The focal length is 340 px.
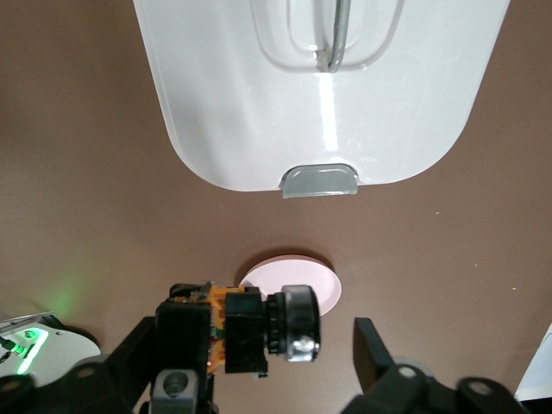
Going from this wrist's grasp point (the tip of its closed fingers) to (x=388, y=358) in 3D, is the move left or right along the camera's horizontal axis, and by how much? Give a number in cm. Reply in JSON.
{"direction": "right", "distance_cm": 4.9}

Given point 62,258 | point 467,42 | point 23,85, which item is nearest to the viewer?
point 467,42

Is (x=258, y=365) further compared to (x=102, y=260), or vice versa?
(x=102, y=260)

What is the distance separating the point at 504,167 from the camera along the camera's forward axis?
0.468 metres

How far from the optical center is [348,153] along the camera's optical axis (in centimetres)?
27.0

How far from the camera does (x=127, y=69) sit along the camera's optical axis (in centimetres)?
35.7

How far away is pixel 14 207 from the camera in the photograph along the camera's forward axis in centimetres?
45.6

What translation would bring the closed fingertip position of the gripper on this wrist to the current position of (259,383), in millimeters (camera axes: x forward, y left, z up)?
(621, 36, -345)

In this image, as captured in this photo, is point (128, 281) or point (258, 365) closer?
point (258, 365)

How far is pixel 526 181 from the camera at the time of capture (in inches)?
19.12

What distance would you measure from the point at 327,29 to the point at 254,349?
0.194 meters

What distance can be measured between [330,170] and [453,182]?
28.9cm

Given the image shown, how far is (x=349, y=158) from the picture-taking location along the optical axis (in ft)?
0.893

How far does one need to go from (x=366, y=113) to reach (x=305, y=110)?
4.6cm

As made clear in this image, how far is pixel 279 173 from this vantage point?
278 mm

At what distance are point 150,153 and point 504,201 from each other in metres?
0.518

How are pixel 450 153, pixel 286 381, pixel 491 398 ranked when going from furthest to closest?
1. pixel 286 381
2. pixel 450 153
3. pixel 491 398

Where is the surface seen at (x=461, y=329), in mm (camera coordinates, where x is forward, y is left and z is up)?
(716, -395, -257)

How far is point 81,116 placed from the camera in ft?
1.265

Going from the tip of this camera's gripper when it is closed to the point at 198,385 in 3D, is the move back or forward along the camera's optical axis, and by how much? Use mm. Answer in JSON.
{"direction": "back", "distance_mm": 34}

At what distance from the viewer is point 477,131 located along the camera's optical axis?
1.415ft

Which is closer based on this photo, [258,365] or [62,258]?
[258,365]

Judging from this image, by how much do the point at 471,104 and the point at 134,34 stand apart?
1.056ft

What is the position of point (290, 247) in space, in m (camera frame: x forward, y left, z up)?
(0.536, -0.018, -0.060)

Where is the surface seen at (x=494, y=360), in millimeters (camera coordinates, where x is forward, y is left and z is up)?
(812, -529, -368)

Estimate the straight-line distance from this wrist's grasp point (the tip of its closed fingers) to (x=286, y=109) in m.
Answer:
0.159

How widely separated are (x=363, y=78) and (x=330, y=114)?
33 mm
